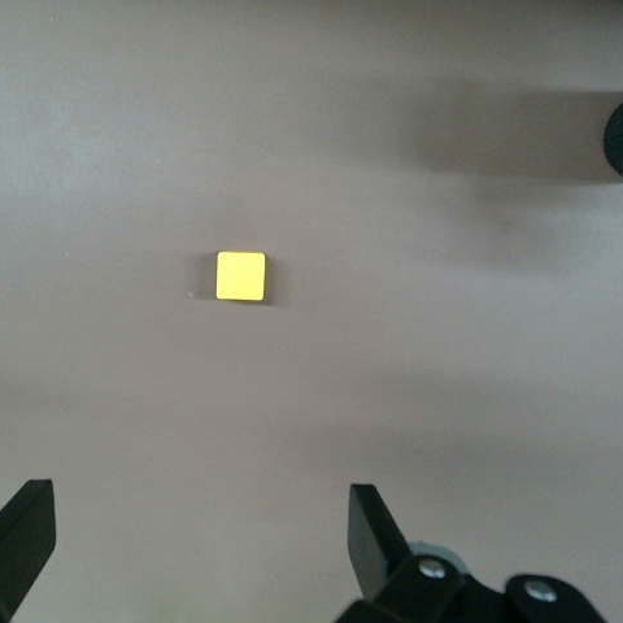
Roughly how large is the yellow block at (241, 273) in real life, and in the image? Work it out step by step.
True span ≈ 4.9 cm
Opposite edges: (241, 252), (241, 299)
Span in pixels = 299 - 252 = 47 px
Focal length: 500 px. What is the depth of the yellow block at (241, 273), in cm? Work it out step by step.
Depth = focal length × true span / span in pixels = 500 × 4.9 / 47 = 52.1 cm
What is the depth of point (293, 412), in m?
0.600
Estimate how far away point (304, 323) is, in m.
0.584
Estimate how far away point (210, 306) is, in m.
0.585
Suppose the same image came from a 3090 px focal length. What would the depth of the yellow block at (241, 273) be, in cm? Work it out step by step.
Depth = focal length × true span / span in pixels = 3090 × 4.9 / 47 = 322.1 cm
